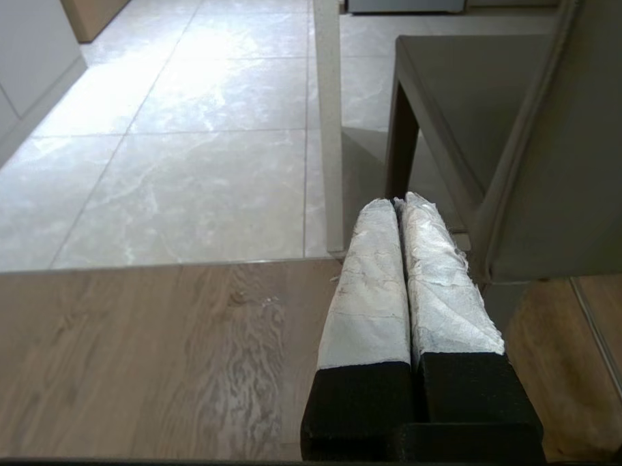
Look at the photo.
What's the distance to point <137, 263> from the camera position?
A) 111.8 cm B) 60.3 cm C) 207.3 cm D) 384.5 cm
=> A)
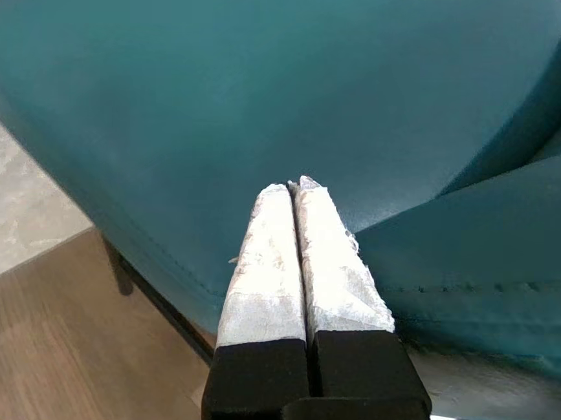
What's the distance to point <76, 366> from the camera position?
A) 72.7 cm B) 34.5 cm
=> A)
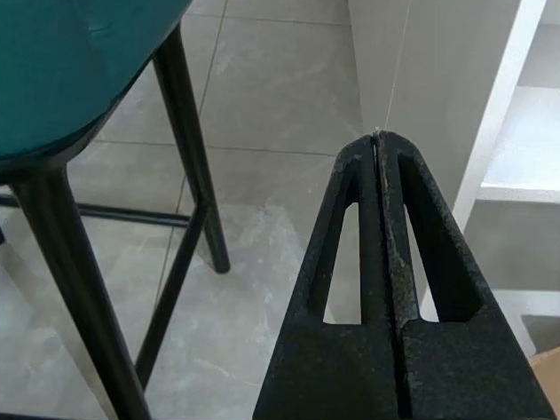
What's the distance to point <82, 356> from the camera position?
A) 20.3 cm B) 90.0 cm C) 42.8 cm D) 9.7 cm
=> B)
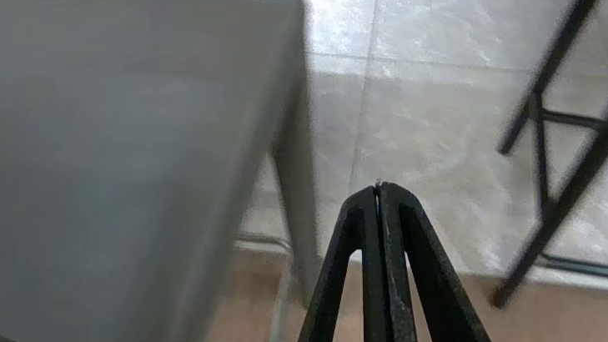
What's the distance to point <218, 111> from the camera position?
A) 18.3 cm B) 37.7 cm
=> B)
